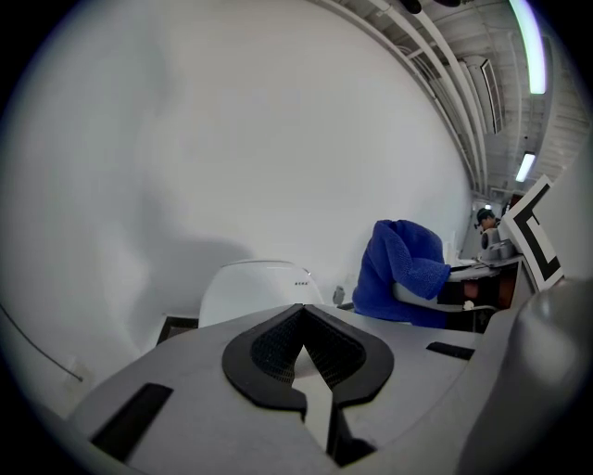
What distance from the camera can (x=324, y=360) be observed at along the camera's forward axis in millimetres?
78

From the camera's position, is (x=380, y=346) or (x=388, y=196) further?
(x=388, y=196)

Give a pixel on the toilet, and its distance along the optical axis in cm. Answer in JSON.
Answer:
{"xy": [255, 283], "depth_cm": 41.1}

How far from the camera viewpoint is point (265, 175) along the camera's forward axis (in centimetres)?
61.5

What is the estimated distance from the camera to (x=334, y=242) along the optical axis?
0.882 metres

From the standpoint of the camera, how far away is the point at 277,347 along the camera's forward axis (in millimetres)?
73

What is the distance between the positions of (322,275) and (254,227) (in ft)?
1.820

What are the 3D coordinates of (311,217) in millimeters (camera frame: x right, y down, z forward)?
(68, -106, 768)

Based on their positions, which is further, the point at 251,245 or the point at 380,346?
the point at 251,245

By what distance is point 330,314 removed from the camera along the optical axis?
0.090 metres

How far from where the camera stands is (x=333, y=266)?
942 millimetres

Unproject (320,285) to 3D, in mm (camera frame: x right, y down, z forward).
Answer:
(145, 342, 949)

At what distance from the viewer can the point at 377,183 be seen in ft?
2.896

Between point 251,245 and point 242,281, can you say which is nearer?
point 242,281

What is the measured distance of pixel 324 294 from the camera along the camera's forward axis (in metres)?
1.000

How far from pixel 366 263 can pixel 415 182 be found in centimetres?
149.1

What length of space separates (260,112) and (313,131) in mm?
278

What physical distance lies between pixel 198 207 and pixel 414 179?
167.5cm

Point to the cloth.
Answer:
[398, 270]
